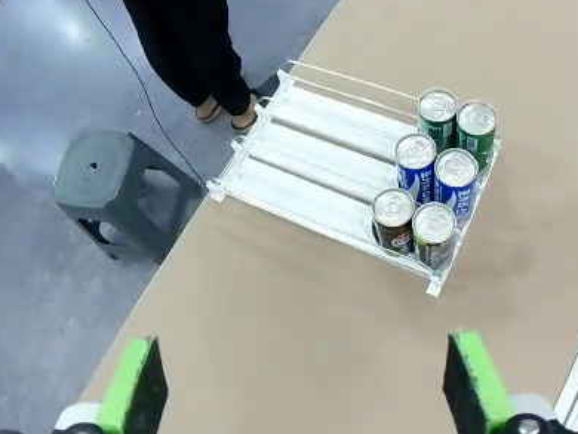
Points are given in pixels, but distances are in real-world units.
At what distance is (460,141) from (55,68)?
7.577ft

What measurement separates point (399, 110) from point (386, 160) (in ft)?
0.305

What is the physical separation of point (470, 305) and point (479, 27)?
486mm

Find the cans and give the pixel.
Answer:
(394, 221)

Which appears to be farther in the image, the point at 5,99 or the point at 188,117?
the point at 5,99

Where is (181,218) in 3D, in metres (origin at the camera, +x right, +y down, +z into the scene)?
(-0.380, 0.008, 1.858)

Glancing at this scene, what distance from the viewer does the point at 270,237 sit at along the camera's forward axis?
79.0 cm

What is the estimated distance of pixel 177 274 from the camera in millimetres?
804

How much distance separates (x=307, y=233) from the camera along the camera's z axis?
0.778 meters

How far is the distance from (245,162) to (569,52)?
0.580 m

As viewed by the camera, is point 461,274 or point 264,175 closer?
point 461,274

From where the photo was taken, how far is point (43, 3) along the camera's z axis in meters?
2.660

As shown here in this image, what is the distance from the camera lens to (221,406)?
2.329ft

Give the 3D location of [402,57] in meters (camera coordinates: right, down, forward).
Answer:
(0.191, -0.269, 0.856)

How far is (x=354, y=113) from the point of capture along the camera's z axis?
83.1 centimetres

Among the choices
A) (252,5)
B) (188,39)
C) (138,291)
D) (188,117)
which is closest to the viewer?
(188,39)

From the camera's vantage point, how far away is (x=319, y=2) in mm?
2173

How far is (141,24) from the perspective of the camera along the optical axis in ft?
4.941
